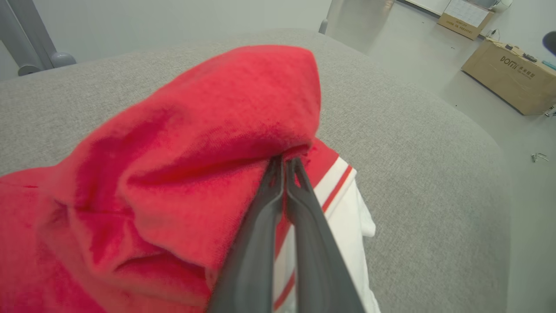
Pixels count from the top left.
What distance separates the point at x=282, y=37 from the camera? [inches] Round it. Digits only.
16

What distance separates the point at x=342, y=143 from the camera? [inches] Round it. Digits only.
9

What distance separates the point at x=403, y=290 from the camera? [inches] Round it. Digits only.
6

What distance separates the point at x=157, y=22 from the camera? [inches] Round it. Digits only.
21

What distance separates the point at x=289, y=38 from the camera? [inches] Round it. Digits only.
16

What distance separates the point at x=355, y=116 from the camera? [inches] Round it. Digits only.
10

